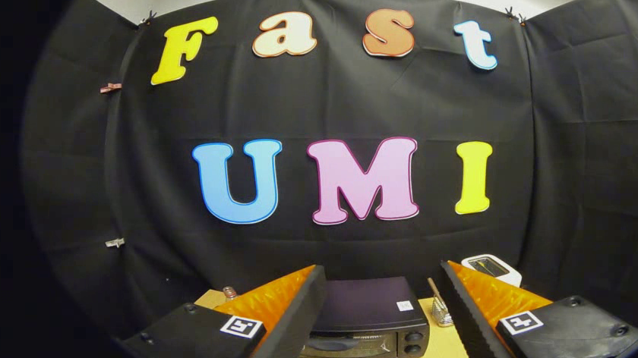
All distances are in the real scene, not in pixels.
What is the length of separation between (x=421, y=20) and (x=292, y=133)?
0.69 meters

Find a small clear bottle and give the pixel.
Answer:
(440, 311)

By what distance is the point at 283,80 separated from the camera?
0.73 meters

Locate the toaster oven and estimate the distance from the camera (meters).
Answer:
(366, 325), 0.440 meters

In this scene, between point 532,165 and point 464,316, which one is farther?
point 532,165

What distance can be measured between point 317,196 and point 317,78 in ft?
1.41

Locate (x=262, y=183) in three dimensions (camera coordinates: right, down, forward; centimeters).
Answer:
(-18.4, 1.8, 77.4)

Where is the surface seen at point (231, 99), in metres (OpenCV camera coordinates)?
(-0.309, -0.285, 0.744)

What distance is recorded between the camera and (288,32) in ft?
2.32

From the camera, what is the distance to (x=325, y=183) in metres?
0.76

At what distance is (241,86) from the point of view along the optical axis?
2.425 feet

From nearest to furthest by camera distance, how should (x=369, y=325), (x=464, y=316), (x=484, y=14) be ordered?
1. (x=464, y=316)
2. (x=369, y=325)
3. (x=484, y=14)

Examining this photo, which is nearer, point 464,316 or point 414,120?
point 464,316

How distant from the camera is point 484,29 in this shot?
2.162 feet

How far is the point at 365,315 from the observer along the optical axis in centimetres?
47.9

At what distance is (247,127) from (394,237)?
631 millimetres

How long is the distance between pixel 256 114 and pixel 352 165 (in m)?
0.36

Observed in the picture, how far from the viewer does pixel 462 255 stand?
77.1 centimetres

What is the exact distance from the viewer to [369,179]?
2.464 feet
